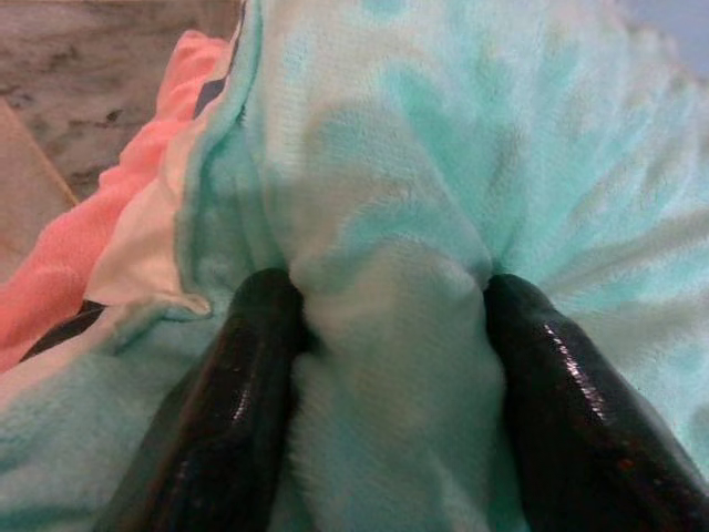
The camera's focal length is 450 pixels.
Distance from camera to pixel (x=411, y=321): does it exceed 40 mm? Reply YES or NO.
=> YES
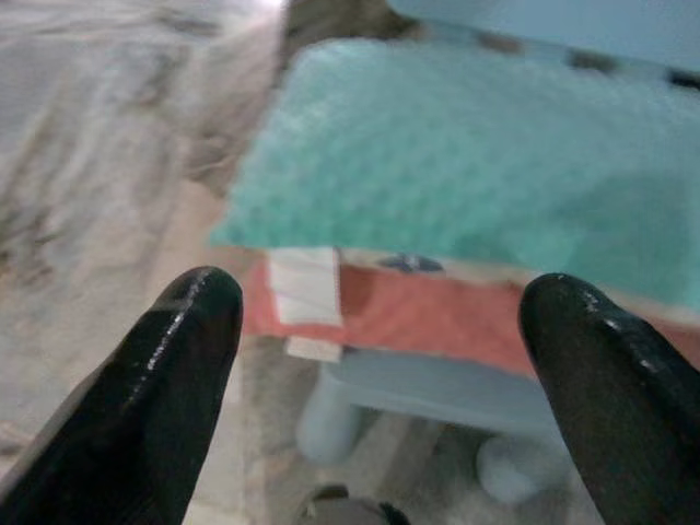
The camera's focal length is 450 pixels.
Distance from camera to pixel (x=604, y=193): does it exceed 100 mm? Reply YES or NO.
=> YES
